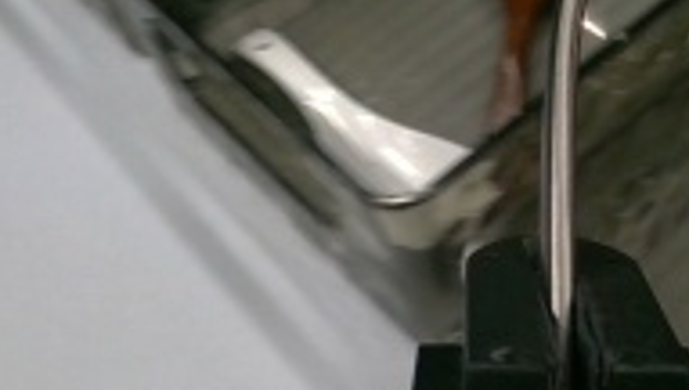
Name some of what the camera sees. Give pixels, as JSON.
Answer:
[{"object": "metal utensil", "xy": [560, 113]}]

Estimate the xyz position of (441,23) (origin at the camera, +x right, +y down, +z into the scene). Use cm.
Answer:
(3.8, -6.5, 30.2)

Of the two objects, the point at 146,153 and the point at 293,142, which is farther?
the point at 146,153

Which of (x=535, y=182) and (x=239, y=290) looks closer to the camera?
(x=535, y=182)

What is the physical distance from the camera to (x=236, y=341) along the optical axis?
0.788 ft

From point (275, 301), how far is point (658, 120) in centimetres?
12.5

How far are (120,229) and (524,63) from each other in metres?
0.15

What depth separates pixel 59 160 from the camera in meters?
0.30

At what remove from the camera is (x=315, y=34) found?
1.026 ft

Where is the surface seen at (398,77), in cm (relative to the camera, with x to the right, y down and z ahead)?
(2.1, -4.2, 29.0)

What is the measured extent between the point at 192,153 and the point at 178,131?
0.01 m

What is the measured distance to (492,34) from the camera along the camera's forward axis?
29.4cm

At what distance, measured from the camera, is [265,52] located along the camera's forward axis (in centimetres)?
29.1

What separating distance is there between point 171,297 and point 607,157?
0.14m

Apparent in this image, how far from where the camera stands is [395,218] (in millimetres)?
166

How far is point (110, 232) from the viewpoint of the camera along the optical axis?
0.28 meters

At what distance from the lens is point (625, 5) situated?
0.29 metres
